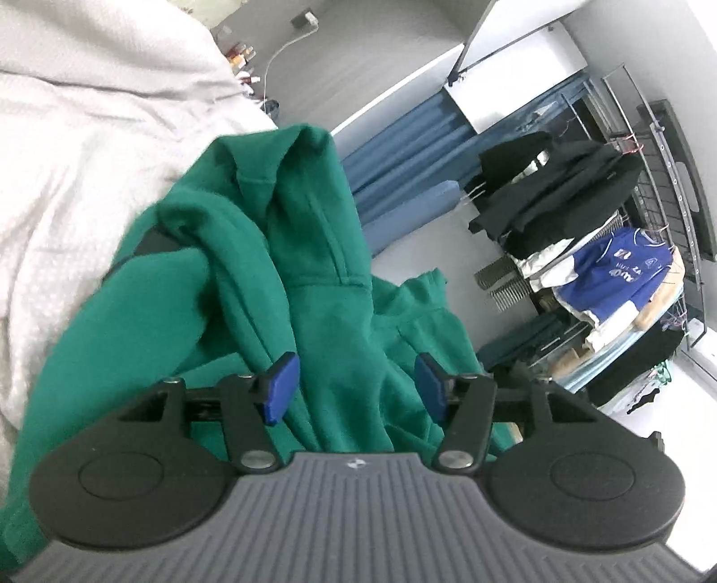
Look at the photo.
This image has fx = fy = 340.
**Question:** With the surface at (292, 40) as zero, what's the depth of the surface at (531, 314)? I need it in millimeters.
**Answer:** approx. 1197mm

**Question:** How far off is the surface at (96, 368) from whoever took this picture? I need it in millimeters.
**Answer:** approx. 101mm

**Question:** Is the surface at (341, 381) nearer the camera than the surface at (334, 81) is? (Y/N)
**Answer:** Y

**Question:** Which of the surface at (487, 70) and the surface at (624, 246) is the camera farther from?
**Answer:** the surface at (487, 70)

